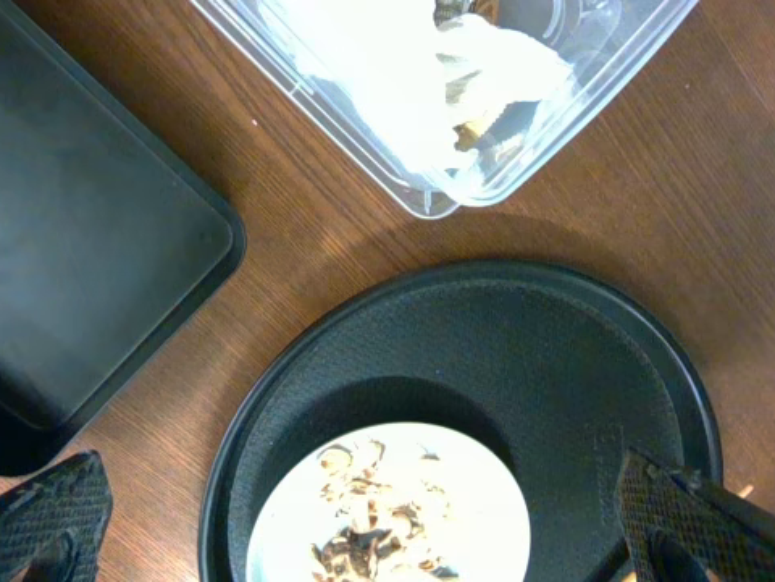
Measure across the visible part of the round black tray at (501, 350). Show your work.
Actual size ~ 33.1 cm
Opposite edges: (232, 422), (712, 420)
Size in pixels = sqrt((712 - 232)**2 + (422 - 420)**2) = 480 px
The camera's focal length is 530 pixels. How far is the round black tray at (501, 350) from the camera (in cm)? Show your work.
Depth = focal length * actual size / size in pixels = 530 * 33.1 / 480 = 36.5 cm
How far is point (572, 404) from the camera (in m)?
0.365
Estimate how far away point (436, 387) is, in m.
0.345
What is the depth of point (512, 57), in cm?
27.5
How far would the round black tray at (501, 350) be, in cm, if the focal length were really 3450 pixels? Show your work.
Depth = focal length * actual size / size in pixels = 3450 * 33.1 / 480 = 237.9 cm
